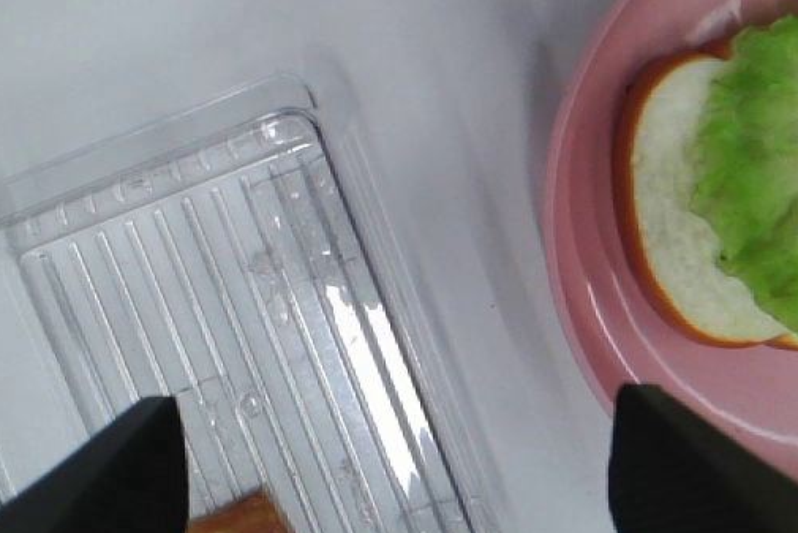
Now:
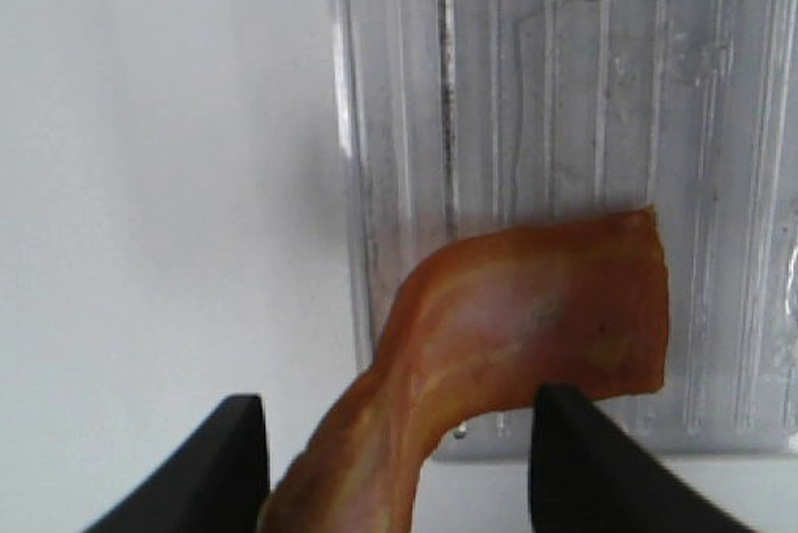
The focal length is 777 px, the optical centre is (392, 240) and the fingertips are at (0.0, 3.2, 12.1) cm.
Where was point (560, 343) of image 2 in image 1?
out of view
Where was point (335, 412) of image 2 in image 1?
out of view
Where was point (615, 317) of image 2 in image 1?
out of view
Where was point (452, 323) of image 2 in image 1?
out of view
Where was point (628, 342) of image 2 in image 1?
out of view
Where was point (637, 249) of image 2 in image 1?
[260, 517]
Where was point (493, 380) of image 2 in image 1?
out of view
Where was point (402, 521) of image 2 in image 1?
out of view
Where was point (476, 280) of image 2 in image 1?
out of view
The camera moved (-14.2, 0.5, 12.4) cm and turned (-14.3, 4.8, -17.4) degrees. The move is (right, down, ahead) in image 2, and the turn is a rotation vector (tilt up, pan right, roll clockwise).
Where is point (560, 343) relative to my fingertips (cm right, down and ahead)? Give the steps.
Match in image 1: out of view, so can't triangulate
Depth ≈ 17.5 cm
Right of the camera = (x − centre x) × depth / focal length = (560 − 392) × 17.5 / 777 = 3.8 cm
Down from the camera = (y − centre y) × depth / focal length = (343 − 240) × 17.5 / 777 = 2.3 cm
From the fingertips = (right, down, depth) − fingertips = (3.8, 2.3, 17.5) − (0.0, 3.2, 12.1) = (3.8, -0.9, 5.4) cm
Would the fingertips close on that exact spot? no
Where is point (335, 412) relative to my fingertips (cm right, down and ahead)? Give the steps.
Match in image 1: out of view, so can't triangulate
Depth ≈ 12.0 cm
Right of the camera = (x − centre x) × depth / focal length = (335 − 392) × 12.0 / 777 = -0.9 cm
Down from the camera = (y − centre y) × depth / focal length = (412 − 240) × 12.0 / 777 = 2.7 cm
From the fingertips = (right, down, depth) − fingertips = (-0.9, 2.7, 12.0) − (0.0, 3.2, 12.1) = (-0.9, -0.5, -0.1) cm
Would the fingertips close on that exact spot? yes
